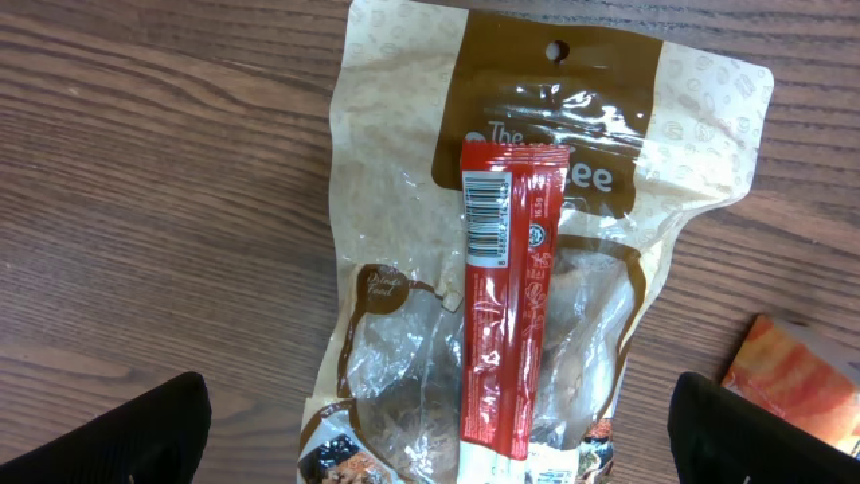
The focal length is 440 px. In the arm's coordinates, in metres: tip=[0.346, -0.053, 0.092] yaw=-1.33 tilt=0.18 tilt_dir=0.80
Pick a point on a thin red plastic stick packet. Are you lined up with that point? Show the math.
Thin red plastic stick packet: pixel (515, 174)
Going straight down, the gripper lands at: (447, 277)
Error right in the picture ~ 0.021 m
Error up in the picture ~ 0.040 m
Picture right, in the arm's axes = (cos(yaw), sin(yaw)) = (cos(-1.33), sin(-1.33)) = (0.238, -0.971)
Picture up, in the arm's axes = (-sin(yaw), cos(yaw)) = (0.971, 0.238)
Move = error right * picture right + error up * picture up = 0.021 * (0.238, -0.971) + 0.040 * (0.971, 0.238) = (0.044, -0.011) m
Goal = tip + move = (0.346, -0.053) + (0.044, -0.011) = (0.390, -0.064) m
Length of the move = sqrt(0.044**2 + (-0.011)**2) = 0.045 m
Lined up (within 0.02 m)? 0.045 >= 0.02, so no
